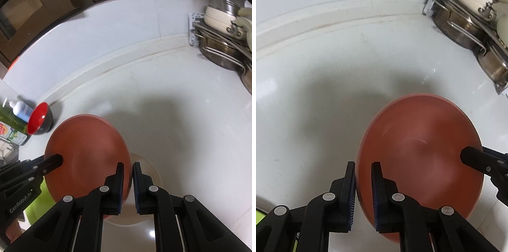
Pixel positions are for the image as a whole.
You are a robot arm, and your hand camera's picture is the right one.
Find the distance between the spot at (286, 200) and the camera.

From the lens, the spot at (286, 200) is about 16.5 centimeters away.

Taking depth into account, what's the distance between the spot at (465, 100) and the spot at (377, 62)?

The real-world distance between the spot at (465, 100) and the spot at (377, 62) is approximately 21.0 centimeters.

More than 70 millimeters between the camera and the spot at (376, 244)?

yes

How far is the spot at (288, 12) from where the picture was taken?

The z-distance from the camera to the spot at (288, 12) is 22.0 centimeters.

